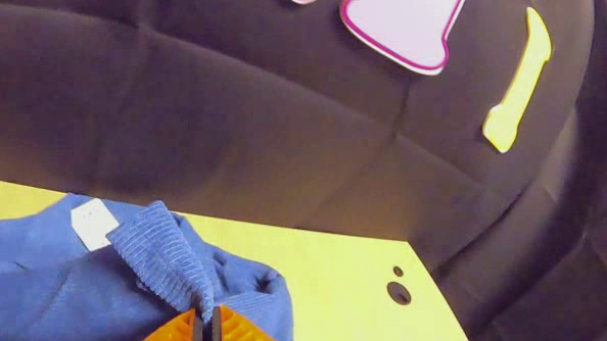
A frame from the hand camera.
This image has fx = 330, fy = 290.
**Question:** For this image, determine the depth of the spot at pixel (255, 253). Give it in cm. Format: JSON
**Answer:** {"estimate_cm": 45.5}

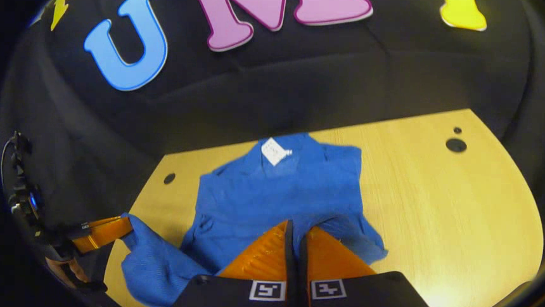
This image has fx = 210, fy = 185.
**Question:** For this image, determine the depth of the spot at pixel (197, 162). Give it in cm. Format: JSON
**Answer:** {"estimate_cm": 68.1}

